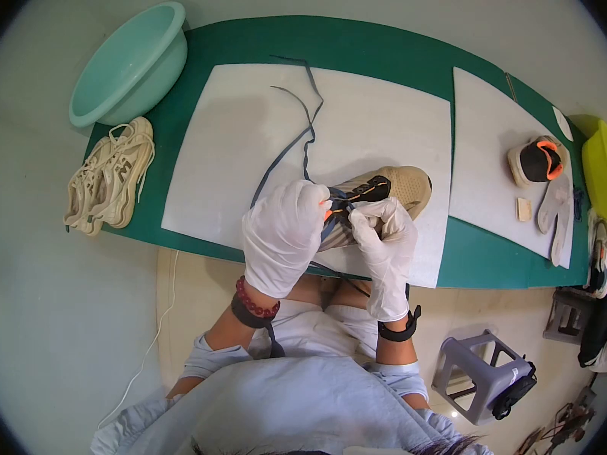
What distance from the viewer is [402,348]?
0.29 metres

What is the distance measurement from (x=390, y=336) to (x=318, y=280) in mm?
323

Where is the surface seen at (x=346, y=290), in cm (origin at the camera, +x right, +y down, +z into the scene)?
(10.8, 15.8, 56.0)

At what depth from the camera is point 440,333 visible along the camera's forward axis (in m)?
0.99

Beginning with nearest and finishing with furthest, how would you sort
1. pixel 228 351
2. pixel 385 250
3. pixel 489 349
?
pixel 385 250 → pixel 228 351 → pixel 489 349

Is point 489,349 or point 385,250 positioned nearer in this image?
point 385,250

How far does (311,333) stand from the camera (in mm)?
471

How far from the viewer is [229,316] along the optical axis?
306 mm

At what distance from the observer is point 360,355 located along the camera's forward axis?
424 mm

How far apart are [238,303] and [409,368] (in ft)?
0.96

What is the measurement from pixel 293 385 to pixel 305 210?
209 millimetres

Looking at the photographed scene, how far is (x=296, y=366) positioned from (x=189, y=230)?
0.28 m

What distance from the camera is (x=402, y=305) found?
27.1 centimetres

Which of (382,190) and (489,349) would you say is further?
(489,349)

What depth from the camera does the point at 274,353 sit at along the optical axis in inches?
15.42

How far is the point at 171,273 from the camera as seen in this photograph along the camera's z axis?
110.1 cm

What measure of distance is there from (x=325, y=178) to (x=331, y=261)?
13.2cm

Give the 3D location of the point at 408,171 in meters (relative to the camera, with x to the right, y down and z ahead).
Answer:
(0.148, -0.079, 0.298)

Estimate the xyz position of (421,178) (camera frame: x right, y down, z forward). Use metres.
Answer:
(0.166, -0.069, 0.293)

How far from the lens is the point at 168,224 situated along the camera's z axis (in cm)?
38.6

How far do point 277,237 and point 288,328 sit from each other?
332 mm

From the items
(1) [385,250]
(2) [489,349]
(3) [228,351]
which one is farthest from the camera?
(2) [489,349]
